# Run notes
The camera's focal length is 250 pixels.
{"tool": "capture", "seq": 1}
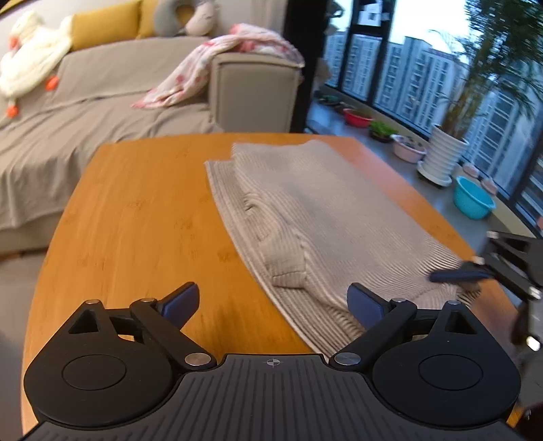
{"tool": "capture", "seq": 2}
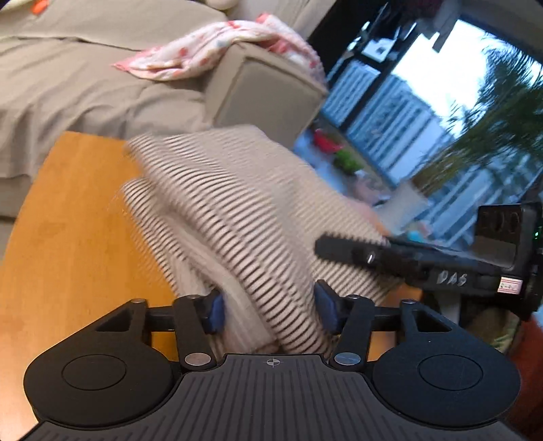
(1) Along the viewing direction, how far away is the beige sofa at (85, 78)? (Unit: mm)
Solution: Around 402 millimeters
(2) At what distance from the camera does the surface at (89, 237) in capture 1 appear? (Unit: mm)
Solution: Around 217 millimeters
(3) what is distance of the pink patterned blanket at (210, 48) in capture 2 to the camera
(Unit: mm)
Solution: Around 526 millimeters
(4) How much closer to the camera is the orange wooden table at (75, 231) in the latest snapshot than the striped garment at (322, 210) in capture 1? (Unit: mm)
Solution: 97 millimeters
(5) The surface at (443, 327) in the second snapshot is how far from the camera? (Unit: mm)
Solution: Around 67 millimeters
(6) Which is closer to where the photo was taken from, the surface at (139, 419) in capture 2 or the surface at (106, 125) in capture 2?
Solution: The surface at (139, 419) in capture 2
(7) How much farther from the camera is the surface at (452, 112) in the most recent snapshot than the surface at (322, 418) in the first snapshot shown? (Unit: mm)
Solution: 1511 millimeters
